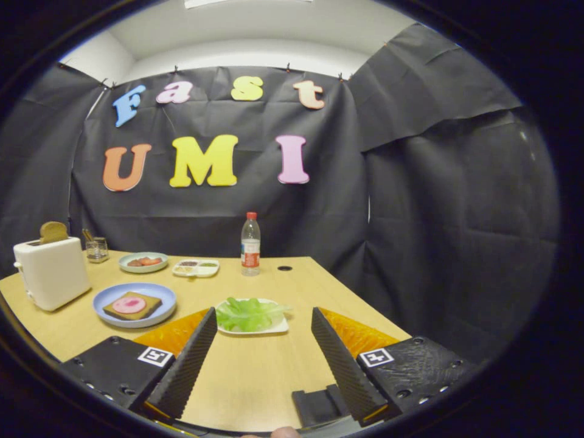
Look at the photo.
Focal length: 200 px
[request] In this photo, does the leafy greens near (249, 313) lie less than 52 cm from the point the shot was taken from?
[reply] Yes
[request] How far does the bread near (133, 306) lie from the point of view of this shot? Measure in cm.
[reply] 25.6 cm
[request] Which is further into the scene, point (171, 109) or point (279, 320)?
[reply] Point (171, 109)
[request] Depth to the white tray near (276, 329), please. Measure in cm.
[reply] 29.5 cm
[request] Please identify which of point (372, 115) and point (139, 300) is nearest the camera.
[reply] Point (139, 300)
[request] What is the depth value of point (331, 243)? Measure in cm.
[reply] 106.1 cm
[request] What depth would a depth sensor at the camera report for point (237, 162)? Measure in cm.
[reply] 94.6 cm
